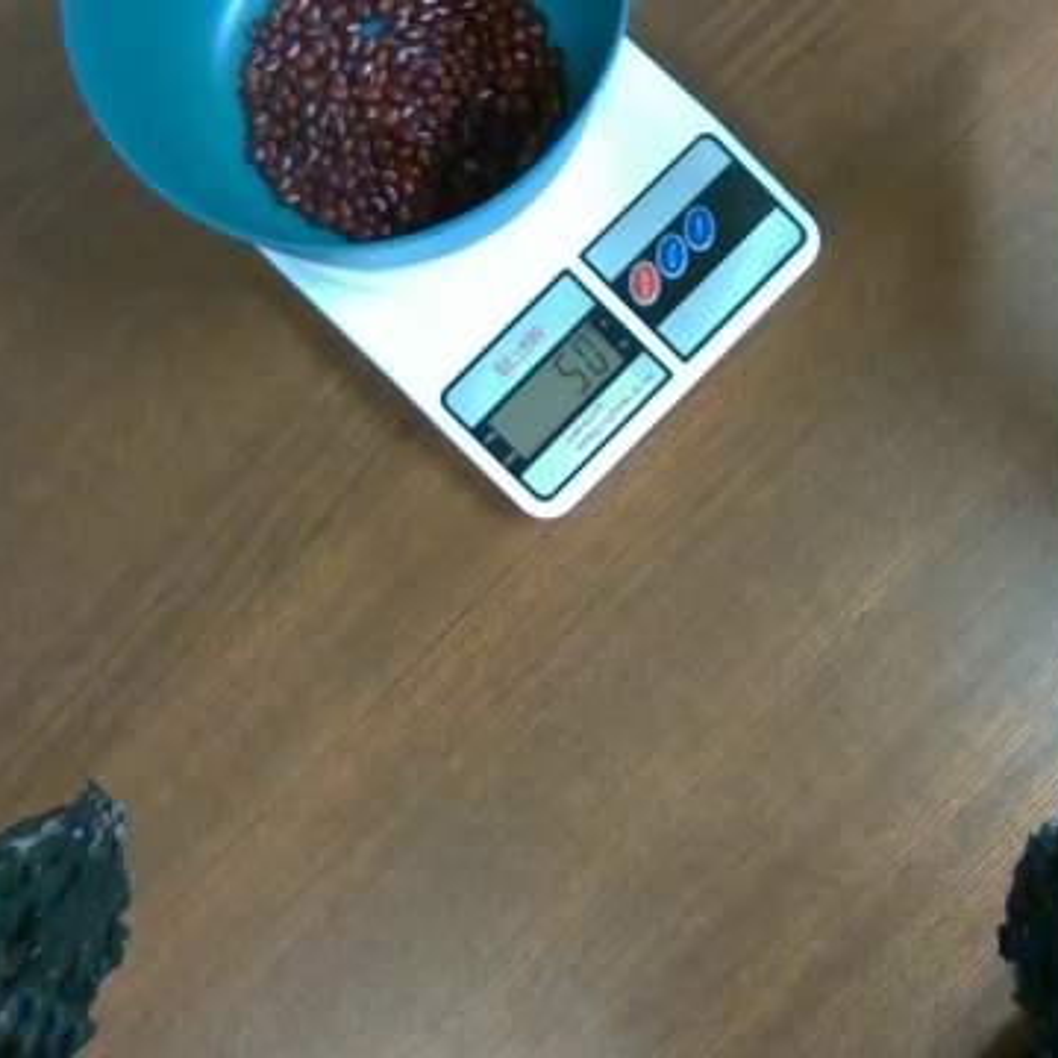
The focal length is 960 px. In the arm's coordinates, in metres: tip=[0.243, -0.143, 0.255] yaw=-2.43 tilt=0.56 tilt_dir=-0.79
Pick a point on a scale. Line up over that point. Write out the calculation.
Scale: at (545, 336)
Going straight down, the gripper lands at: (612, 693)
Error right in the picture ≈ -0.025 m
Error up in the picture ≈ 0.130 m
Picture right, in the arm's axes = (cos(yaw), sin(yaw)) = (cos(-2.43), sin(-2.43)) = (-0.757, -0.653)
Picture up, in the arm's axes = (-sin(yaw), cos(yaw)) = (0.653, -0.757)
Move = error right × picture right + error up × picture up = -0.025 × (-0.757, -0.653) + 0.130 × (0.653, -0.757) = (0.104, -0.082) m
Target = tip + move = (0.243, -0.143) + (0.104, -0.082) = (0.347, -0.225) m
Distance to move = √(0.104² + (-0.082)²) = 0.132 m
Lined up before moving (within 0.02 m)? 0.132 ≥ 0.02, so no
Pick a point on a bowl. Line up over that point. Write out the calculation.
Bowl: at (154, 48)
Going straight down, the gripper lands at: (612, 693)
Error right in the picture ≈ -0.148 m
Error up in the picture ≈ 0.208 m
Picture right, in the arm's axes = (cos(yaw), sin(yaw)) = (cos(-2.43), sin(-2.43)) = (-0.757, -0.653)
Picture up, in the arm's axes = (-sin(yaw), cos(yaw)) = (0.653, -0.757)
Move = error right × picture right + error up × picture up = -0.148 × (-0.757, -0.653) + 0.208 × (0.653, -0.757) = (0.248, -0.061) m
Target = tip + move = (0.243, -0.143) + (0.248, -0.061) = (0.491, -0.204) m
Distance to move = √(0.248² + (-0.061)²) = 0.255 m
Lined up before moving (within 0.02 m)? 0.255 ≥ 0.02, so no
